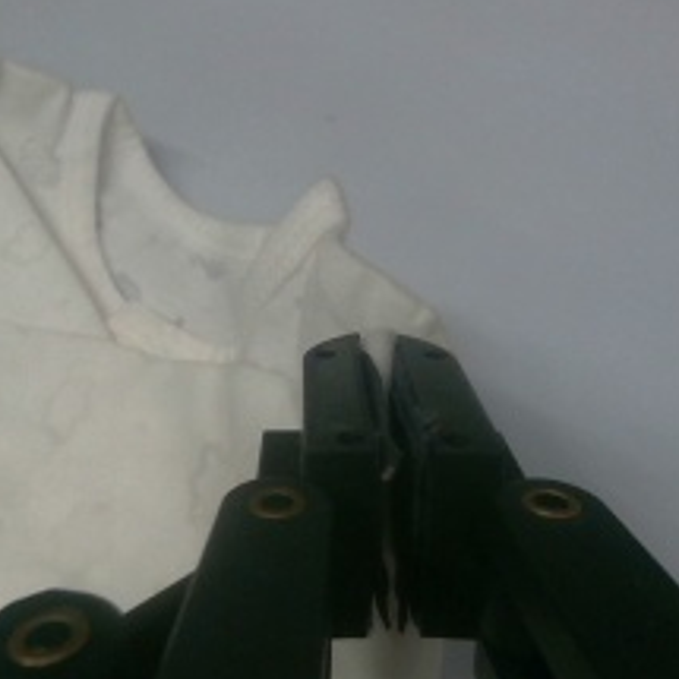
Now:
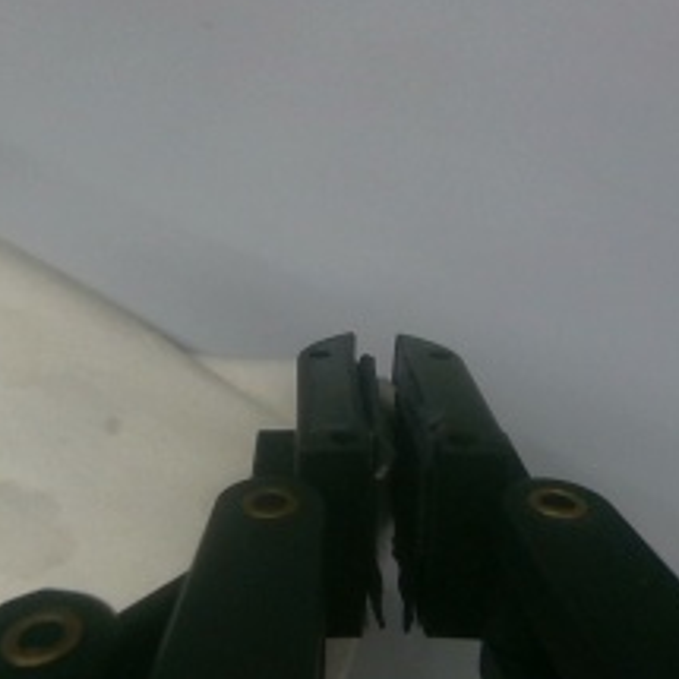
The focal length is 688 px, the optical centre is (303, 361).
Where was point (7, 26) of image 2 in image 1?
[138, 121]
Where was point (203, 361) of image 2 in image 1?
hidden
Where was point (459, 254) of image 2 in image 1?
[604, 390]
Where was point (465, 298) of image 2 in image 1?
[612, 442]
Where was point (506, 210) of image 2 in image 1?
[656, 341]
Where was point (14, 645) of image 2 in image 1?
on the gripper
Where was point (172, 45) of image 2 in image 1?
[298, 144]
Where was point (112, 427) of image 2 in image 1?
hidden
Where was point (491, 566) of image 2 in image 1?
on the gripper
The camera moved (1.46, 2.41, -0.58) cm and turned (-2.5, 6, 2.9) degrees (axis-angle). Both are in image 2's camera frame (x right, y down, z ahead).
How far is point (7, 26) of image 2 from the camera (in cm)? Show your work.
Same point in image 1: (138, 121)
Lens distortion: small
With the camera's turn undone = (138, 121) rotated by (2.5, -6, -2.9) degrees = (43, 89)
Disparity in y = 89 - 26 = 63 px
Pixels from centre = 89 - 361 = -272 px
Depth = (focal length * move down - pixels from centre * move ahead) / disparity = (688 * 2.41 - (-272) * (-0.58)) / 63 = (1658.08 - 157.76) / 63 = 1500.32 / 63 = 23.8 cm
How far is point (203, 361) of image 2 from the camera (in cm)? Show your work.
Same point in image 1: hidden, so can't triangulate
Depth by eye ≈ 15.7 cm
